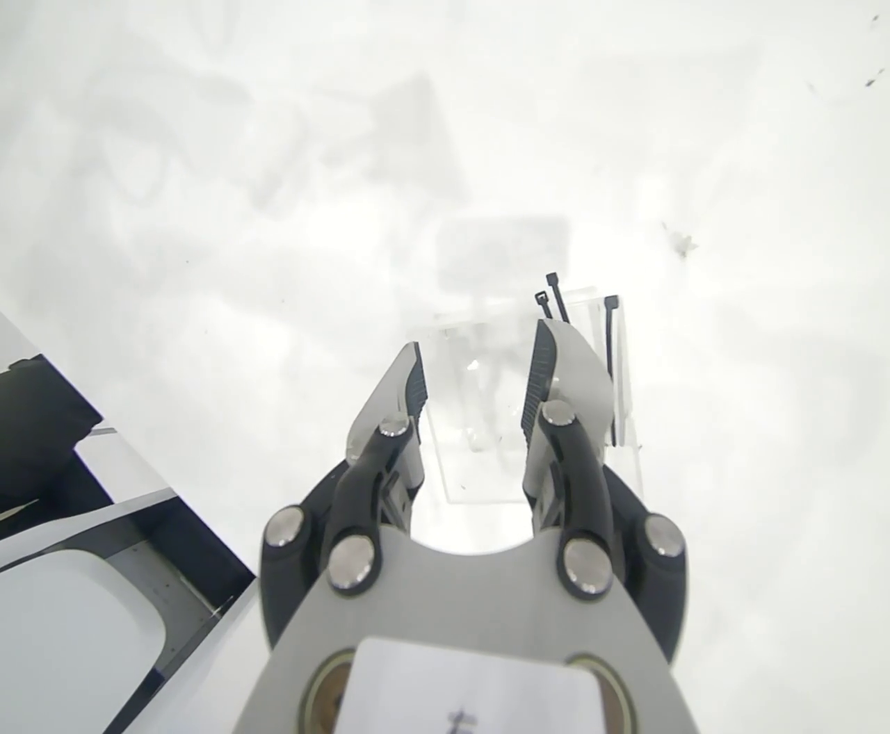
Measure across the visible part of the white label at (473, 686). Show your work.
True size ~ 3.6 cm
Opposite edges: (346, 686), (600, 686)
Apparent size = 600 - 346 = 254 px
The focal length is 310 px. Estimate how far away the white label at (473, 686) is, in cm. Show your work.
Distance = focal length * true size / apparent size = 310 * 3.6 / 254 = 4.4 cm
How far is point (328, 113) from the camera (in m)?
0.167
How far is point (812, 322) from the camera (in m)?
0.139
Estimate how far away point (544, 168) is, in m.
0.150
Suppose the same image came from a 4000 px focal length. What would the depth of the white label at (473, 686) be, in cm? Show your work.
Distance = focal length * true size / apparent size = 4000 * 3.6 / 254 = 56.7 cm
